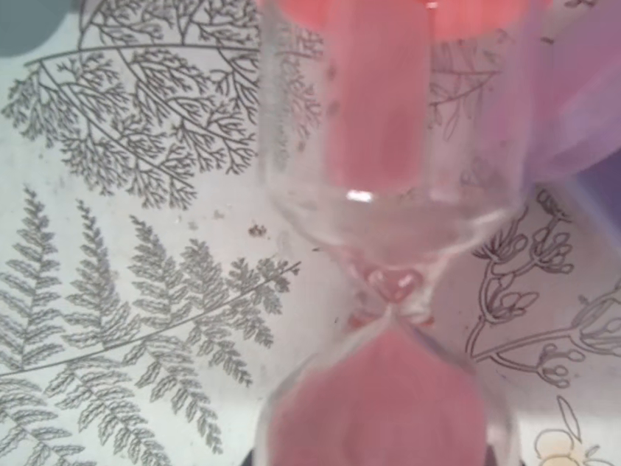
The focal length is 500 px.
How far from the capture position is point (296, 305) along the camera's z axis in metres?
0.125

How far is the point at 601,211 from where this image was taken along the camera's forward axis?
0.082 meters

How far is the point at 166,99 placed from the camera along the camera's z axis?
0.382ft

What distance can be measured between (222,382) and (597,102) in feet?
0.354

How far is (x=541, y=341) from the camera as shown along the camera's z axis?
0.384 feet

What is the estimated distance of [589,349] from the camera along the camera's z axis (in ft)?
0.379

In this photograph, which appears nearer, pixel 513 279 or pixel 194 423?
pixel 513 279

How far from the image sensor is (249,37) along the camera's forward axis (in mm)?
109

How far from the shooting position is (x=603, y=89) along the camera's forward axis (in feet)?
0.208

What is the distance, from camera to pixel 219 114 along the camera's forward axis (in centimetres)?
11.5

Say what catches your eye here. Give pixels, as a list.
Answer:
- pink hourglass (394, 160)

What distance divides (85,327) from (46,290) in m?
0.013

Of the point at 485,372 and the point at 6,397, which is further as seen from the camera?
the point at 6,397

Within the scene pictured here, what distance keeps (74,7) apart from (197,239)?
5.5 centimetres

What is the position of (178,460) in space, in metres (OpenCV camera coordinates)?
(-0.034, 0.056, 0.144)

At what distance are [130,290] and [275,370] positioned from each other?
0.133ft

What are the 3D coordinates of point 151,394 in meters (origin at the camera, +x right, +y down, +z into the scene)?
(-0.040, 0.039, 0.139)
